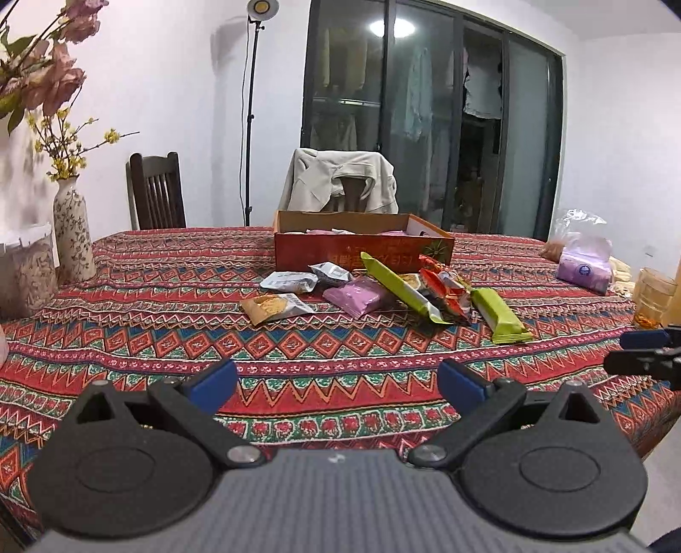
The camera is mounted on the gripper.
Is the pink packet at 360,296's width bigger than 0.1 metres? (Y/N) N.
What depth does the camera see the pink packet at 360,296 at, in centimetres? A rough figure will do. About 42 centimetres.
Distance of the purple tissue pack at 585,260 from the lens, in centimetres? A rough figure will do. Depth: 55 centimetres.
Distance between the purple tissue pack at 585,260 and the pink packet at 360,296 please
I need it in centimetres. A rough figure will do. Around 55 centimetres, point to point.
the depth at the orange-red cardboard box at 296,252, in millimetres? The orange-red cardboard box at 296,252 sits about 515 millimetres away.
